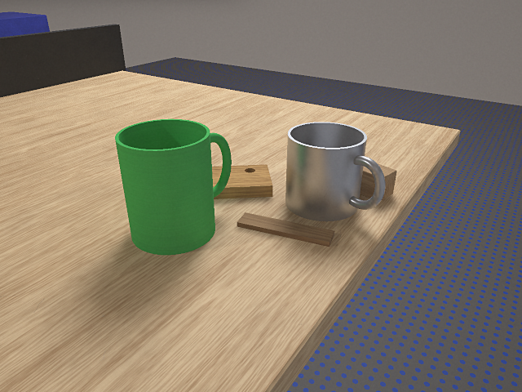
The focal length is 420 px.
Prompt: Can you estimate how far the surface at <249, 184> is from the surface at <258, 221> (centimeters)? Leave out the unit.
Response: 7.2

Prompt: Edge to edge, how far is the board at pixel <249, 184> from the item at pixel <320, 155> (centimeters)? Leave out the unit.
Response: 1.6

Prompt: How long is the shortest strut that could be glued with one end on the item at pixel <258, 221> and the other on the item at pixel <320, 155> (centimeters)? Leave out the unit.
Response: 2.1

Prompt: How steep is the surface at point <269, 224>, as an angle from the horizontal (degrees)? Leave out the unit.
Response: 0

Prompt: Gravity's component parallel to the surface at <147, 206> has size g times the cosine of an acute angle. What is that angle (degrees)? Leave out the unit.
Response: 0

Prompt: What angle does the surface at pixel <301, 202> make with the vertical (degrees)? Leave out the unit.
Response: 0

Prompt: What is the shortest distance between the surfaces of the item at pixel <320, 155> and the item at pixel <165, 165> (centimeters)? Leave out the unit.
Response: 6.1

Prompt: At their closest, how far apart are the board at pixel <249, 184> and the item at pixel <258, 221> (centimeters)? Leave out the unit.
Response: 4.4

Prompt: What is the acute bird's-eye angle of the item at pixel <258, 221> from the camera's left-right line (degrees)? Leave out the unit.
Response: 22

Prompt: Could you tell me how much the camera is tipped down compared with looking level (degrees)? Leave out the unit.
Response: 28

